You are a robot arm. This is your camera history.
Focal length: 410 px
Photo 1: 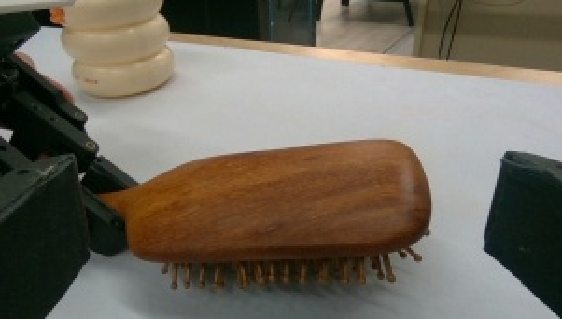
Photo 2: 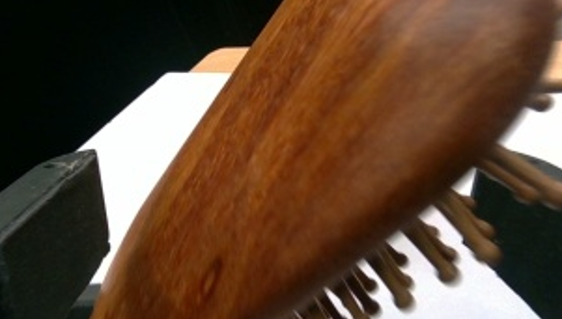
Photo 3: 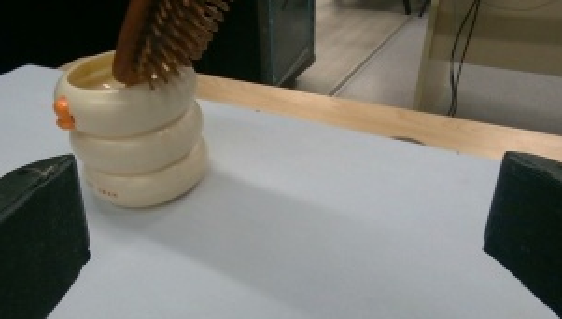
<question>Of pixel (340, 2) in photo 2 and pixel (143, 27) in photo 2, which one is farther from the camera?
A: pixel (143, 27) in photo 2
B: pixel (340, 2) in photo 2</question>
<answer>A: pixel (143, 27) in photo 2</answer>
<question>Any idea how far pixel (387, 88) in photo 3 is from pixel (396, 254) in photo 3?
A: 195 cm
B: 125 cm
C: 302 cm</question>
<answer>A: 195 cm</answer>
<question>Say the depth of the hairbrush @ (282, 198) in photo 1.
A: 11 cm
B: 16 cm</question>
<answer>B: 16 cm</answer>
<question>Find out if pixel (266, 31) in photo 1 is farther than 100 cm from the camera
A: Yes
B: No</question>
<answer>A: Yes</answer>
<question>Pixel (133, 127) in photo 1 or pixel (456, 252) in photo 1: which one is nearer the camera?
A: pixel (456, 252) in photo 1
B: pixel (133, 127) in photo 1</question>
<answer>A: pixel (456, 252) in photo 1</answer>
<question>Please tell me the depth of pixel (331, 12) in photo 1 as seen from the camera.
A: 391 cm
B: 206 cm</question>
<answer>A: 391 cm</answer>
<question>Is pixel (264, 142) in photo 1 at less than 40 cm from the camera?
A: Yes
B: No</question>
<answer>A: Yes</answer>
